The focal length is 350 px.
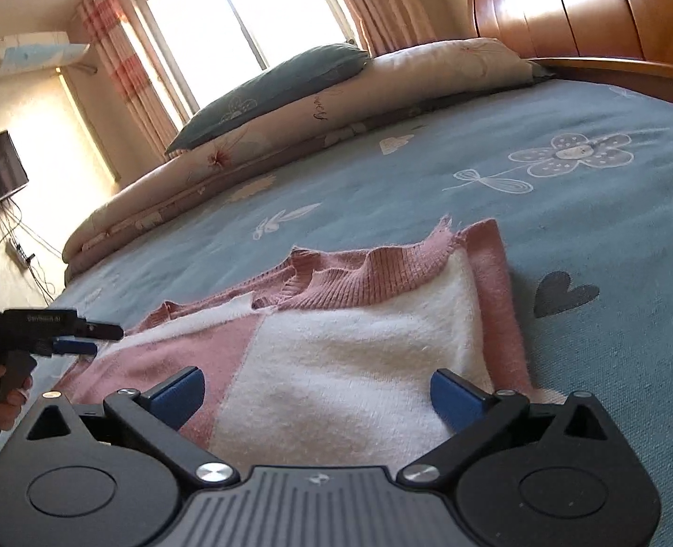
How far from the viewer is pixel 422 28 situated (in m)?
1.77

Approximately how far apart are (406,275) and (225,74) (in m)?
2.72

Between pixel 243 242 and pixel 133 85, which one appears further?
pixel 133 85

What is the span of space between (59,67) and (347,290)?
3.19 meters

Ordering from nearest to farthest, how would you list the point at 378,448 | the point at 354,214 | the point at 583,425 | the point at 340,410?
1. the point at 583,425
2. the point at 378,448
3. the point at 340,410
4. the point at 354,214

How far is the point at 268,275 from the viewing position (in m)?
0.33

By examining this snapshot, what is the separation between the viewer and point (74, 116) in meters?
1.94

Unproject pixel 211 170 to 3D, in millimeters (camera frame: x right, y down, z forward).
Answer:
(-373, -313, 971)

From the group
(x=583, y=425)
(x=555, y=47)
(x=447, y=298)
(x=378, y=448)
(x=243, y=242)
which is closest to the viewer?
(x=583, y=425)

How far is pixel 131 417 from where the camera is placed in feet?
0.23

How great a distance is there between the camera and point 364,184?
1.586 feet

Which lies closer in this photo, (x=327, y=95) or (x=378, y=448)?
(x=378, y=448)

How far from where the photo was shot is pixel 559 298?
16.4 centimetres

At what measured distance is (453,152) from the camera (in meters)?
0.46

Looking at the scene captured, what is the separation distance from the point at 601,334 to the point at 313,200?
1.459 feet

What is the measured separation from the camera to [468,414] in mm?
95

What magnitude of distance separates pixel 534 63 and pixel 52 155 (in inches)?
105.78

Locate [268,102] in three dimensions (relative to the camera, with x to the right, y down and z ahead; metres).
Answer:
(-0.191, -0.497, 0.914)

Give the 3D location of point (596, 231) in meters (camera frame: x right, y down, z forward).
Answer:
(0.180, -0.031, 0.190)

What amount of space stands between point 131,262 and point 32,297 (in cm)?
134.9

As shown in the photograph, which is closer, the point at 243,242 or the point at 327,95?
the point at 243,242

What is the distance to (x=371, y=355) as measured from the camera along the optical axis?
0.543 feet

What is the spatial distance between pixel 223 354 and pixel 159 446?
0.530ft
